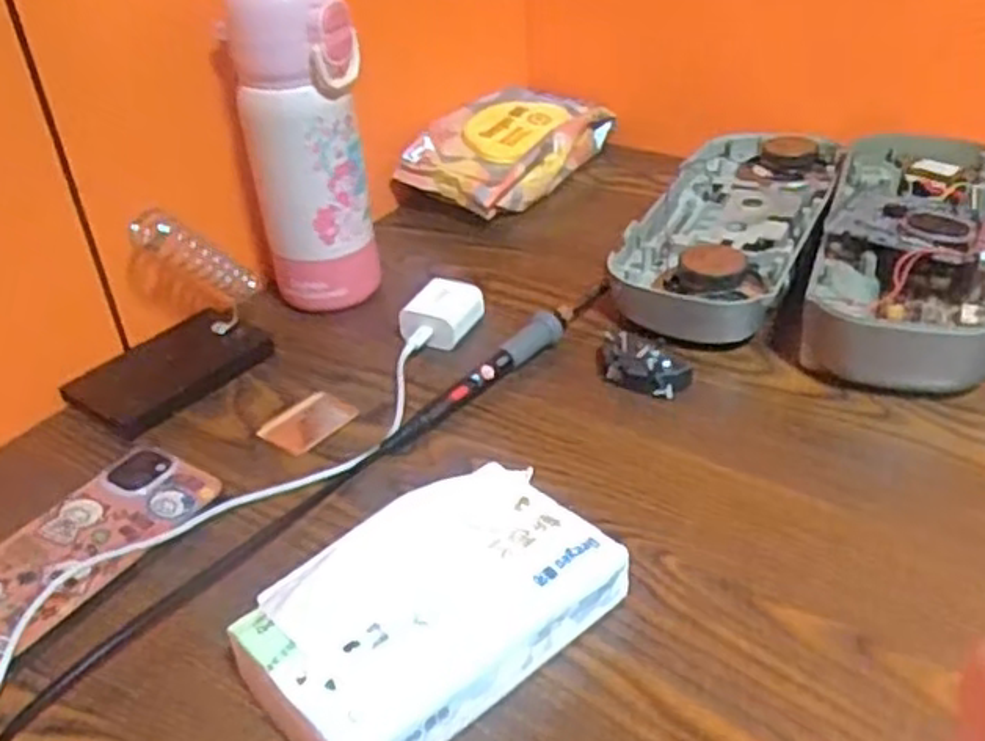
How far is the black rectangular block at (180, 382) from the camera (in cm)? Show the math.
Edges: (88, 416), (255, 326)
Real span parallel to the image plane: about 11.7 cm
Span in pixels = sqrt((255 - 88)^2 + (416 - 326)^2) = 190 px
Focal length: about 940 px
Depth = focal length * real span / span in pixels = 940 * 11.7 / 190 = 57.9 cm
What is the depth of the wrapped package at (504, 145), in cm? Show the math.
Edges: (393, 178), (614, 116)
Real span parallel to the image plane: about 19.0 cm
Span in pixels = sqrt((614 - 393)^2 + (178 - 116)^2) = 230 px
Depth = focal length * real span / span in pixels = 940 * 19.0 / 230 = 77.7 cm
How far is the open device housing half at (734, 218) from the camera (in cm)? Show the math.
Edges: (764, 133), (665, 338)
Real span parallel to the image plane: about 16.3 cm
Span in pixels = sqrt((764 - 665)^2 + (338 - 133)^2) = 228 px
Depth = focal length * real span / span in pixels = 940 * 16.3 / 228 = 67.2 cm
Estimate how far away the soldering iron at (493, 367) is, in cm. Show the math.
Edges: (378, 454), (608, 282)
Real span parallel to the image plane: about 17.4 cm
Span in pixels = sqrt((608 - 378)^2 + (454 - 282)^2) = 287 px
Depth = focal length * real span / span in pixels = 940 * 17.4 / 287 = 57.0 cm
